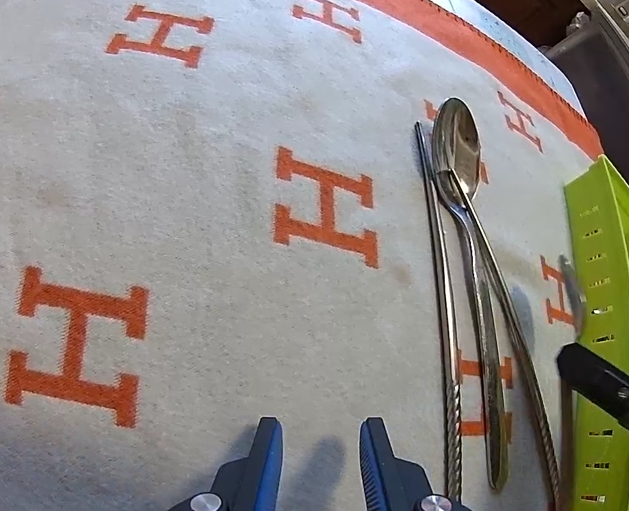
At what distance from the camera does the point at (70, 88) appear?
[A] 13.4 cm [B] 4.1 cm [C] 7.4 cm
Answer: [A]
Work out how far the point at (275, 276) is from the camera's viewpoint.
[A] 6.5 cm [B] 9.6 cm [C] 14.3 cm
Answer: [C]
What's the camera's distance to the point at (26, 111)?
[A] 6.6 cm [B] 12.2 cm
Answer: [B]
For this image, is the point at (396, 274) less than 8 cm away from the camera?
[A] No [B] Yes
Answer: [A]
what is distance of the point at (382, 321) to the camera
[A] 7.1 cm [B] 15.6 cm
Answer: [B]
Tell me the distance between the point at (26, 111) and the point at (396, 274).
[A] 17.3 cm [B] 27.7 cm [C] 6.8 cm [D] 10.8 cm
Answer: [A]
